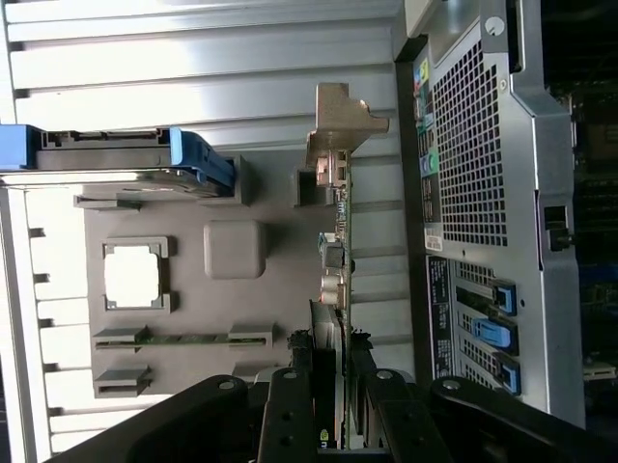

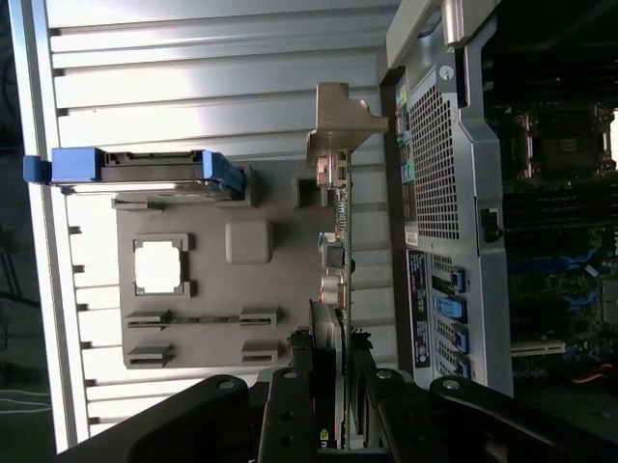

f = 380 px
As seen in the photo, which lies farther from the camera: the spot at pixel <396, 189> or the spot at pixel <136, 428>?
The spot at pixel <396, 189>.

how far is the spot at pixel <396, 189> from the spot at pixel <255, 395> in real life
Roughly 11.7 in.

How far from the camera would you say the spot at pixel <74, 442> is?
Roughly 15.6 in.

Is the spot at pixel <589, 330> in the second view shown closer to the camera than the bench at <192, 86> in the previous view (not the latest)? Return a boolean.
False

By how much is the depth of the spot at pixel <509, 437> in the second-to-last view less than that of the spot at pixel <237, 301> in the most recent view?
11.9 in.

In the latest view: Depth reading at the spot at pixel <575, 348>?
Roughly 14.9 in.

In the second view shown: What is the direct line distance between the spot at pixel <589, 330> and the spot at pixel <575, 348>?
Roughly 0.9 in.

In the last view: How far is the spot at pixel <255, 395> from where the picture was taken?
Roughly 4.1 in.

